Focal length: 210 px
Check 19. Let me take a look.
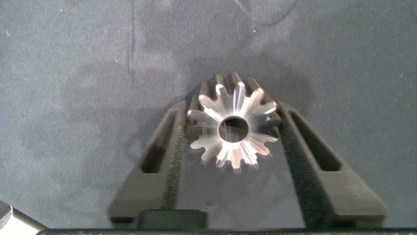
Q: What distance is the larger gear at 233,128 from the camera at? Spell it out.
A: One hundred twelve millimetres
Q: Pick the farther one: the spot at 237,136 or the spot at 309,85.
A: The spot at 309,85
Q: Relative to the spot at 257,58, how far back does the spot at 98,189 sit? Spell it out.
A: Forty millimetres
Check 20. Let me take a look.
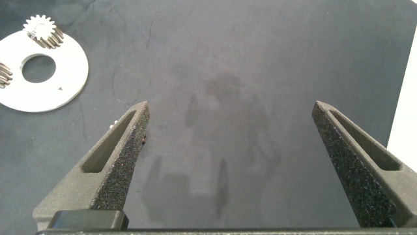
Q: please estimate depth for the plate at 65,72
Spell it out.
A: Three hundred thirty-three millimetres
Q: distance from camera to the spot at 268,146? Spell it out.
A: Three hundred seventy-one millimetres
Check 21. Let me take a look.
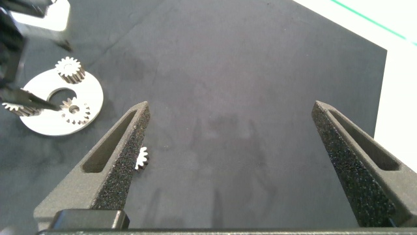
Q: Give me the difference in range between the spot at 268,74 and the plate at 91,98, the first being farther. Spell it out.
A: One hundred five millimetres
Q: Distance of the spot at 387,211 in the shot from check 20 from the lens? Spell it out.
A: Seventy millimetres
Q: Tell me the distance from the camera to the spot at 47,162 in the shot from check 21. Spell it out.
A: Three hundred fifty-four millimetres
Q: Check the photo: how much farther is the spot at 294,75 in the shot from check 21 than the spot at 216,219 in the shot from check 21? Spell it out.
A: One hundred fifty-three millimetres
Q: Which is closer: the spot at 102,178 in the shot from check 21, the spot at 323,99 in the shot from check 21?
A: The spot at 102,178 in the shot from check 21
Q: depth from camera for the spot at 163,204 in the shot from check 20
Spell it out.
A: Three hundred twenty-two millimetres
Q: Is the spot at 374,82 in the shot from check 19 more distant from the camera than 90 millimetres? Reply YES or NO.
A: YES
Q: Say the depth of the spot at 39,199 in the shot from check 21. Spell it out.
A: Three hundred thirty-three millimetres
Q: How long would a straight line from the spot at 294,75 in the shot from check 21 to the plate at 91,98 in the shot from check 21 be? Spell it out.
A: Four hundred fifty-two millimetres
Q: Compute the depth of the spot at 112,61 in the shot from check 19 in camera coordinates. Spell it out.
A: One hundred twenty-seven millimetres
